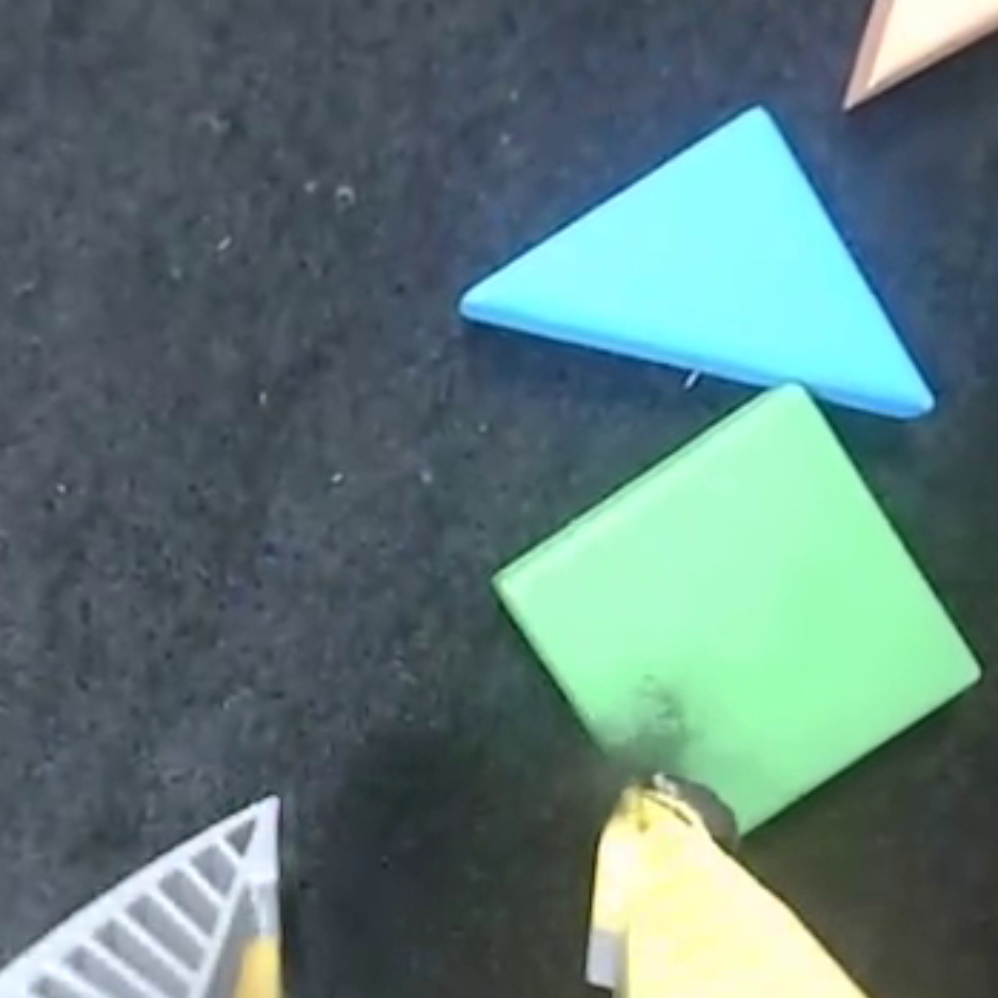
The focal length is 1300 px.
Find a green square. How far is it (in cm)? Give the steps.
Pixel: (739, 624)
Edges: (588, 725), (888, 525)
Size in pixels = √((888 - 588)² + (725 - 525)²) = 361 px
Real size ≈ 3.5 cm
Depth = focal length · real size / size in pixels = 1300 · 3.5 / 361 = 12.6 cm
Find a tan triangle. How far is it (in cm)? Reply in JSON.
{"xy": [902, 30], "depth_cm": 12.8}
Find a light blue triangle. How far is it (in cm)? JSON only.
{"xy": [713, 267], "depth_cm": 12.7}
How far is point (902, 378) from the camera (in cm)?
12.8
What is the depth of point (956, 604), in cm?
13.4
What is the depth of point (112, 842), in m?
0.135
